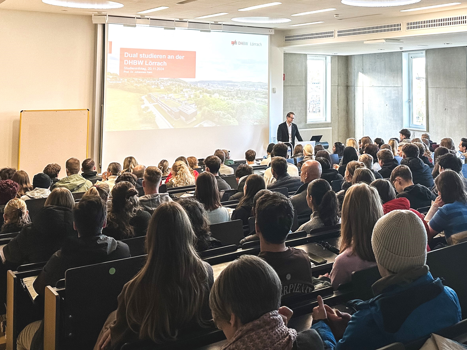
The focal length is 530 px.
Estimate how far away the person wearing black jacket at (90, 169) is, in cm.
678.1
